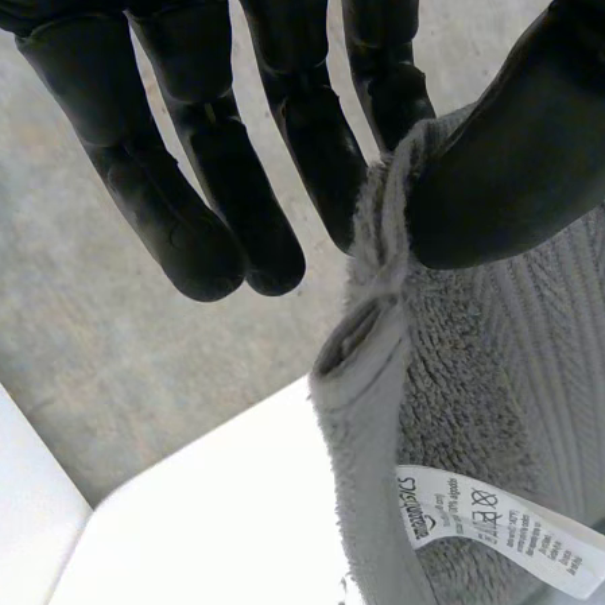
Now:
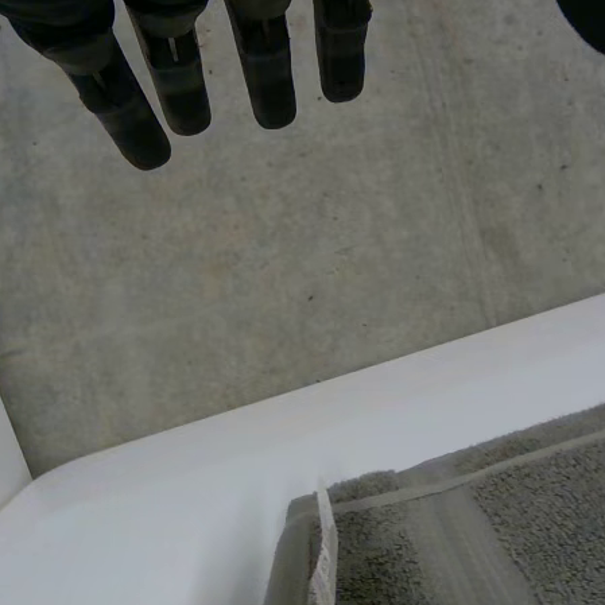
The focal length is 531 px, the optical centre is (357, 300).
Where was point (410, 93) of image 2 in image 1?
out of view
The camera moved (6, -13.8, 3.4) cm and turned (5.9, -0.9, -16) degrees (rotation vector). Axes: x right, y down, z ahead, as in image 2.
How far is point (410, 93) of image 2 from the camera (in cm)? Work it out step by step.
Same point in image 1: out of view, so can't triangulate
Estimated depth ≈ 66.7 cm
